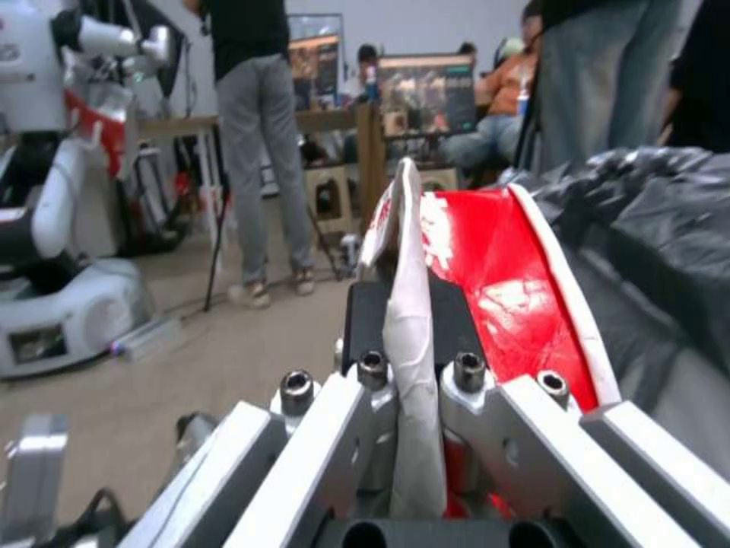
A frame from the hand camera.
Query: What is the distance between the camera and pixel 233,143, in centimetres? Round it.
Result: approx. 160 centimetres
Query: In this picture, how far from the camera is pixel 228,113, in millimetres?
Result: approx. 1569 millimetres
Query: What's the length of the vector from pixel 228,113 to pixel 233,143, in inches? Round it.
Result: approx. 4 inches
